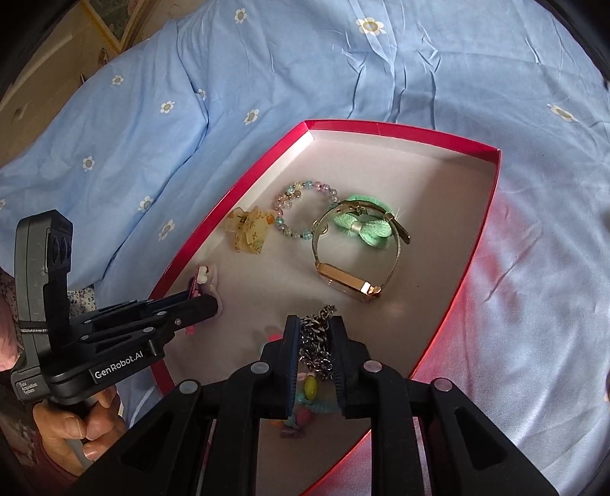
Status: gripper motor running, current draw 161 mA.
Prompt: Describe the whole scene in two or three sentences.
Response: A shallow white tray with a red rim sits on a light blue cloth printed with small flowers. It holds small accessories, including a beaded bracelet, a green bow, a gold-coloured watch-like band and a claw-shaped hair clip. A black gripper is holding a bunched metal chain over the tray, and a person's hand is visible at the left.

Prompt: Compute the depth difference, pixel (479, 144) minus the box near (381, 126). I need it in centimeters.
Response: -5.5 centimetres

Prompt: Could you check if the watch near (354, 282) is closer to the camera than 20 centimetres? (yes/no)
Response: Yes

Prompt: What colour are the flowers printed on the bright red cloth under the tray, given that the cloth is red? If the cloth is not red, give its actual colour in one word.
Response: Blue

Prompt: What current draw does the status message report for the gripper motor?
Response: 161 mA

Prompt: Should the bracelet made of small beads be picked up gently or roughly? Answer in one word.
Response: Gently

